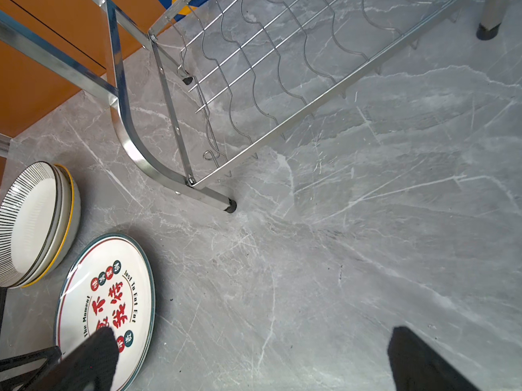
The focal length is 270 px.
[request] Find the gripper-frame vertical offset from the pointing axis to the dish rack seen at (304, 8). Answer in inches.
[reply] Go 5 inches up.
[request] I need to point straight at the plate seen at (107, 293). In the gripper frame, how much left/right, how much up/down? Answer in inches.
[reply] It's 9 inches left and 8 inches down in the gripper's frame.
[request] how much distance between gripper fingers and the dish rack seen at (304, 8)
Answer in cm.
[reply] Distance is 40 centimetres.
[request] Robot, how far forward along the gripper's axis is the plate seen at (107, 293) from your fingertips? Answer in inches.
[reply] Close to 9 inches.
